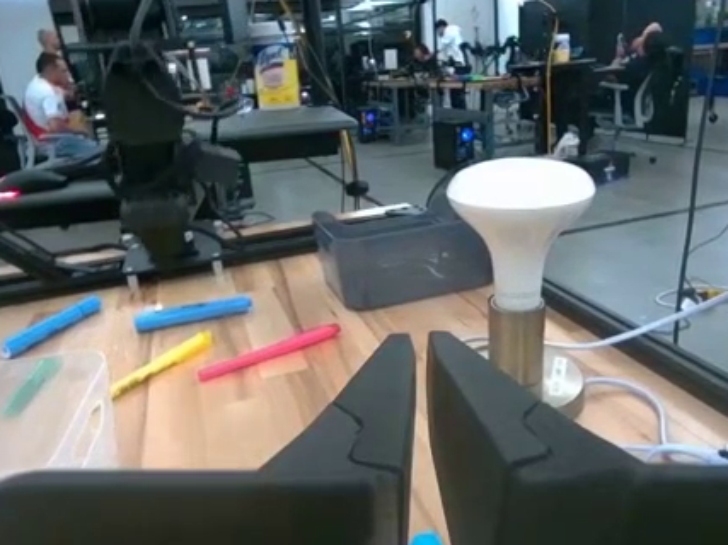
Suppose the lamp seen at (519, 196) was the goal and the gripper had been traveling to the right as the camera sees it. Has it overshot or stopped short?
(a) stopped short
(b) overshot
Answer: a
In a left-to-right scan of the image, is the lamp met before or after the midpoint?
(a) before
(b) after
Answer: b
